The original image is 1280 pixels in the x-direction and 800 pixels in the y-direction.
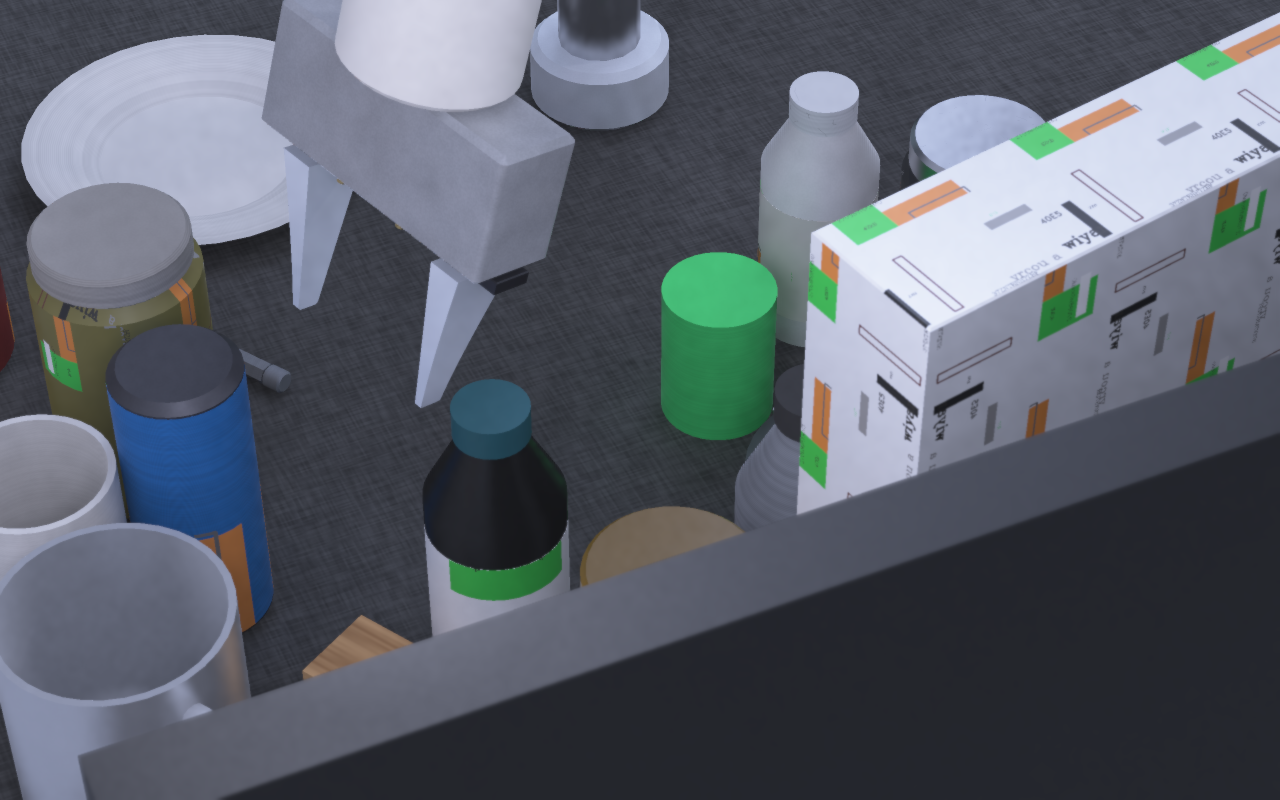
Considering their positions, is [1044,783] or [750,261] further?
[750,261]

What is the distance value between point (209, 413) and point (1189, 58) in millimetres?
388

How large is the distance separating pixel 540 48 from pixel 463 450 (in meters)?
0.403

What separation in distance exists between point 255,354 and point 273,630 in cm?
17.2

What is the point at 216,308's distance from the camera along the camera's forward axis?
4.304 ft

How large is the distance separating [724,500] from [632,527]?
227mm

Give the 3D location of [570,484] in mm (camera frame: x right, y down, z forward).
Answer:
(-30, 37, 1226)

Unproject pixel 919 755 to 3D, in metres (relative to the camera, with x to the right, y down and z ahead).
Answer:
(0.058, 0.074, 0.589)

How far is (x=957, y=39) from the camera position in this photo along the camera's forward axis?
4.813 ft

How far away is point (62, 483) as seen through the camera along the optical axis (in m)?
1.137

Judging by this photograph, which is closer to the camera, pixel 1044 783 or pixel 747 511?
pixel 1044 783

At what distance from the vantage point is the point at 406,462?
1237 millimetres

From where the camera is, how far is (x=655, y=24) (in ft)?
4.649

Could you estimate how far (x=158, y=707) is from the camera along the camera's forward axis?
100.8cm

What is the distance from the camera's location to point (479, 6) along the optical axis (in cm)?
101.0

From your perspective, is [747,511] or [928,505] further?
[747,511]

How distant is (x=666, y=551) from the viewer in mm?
986
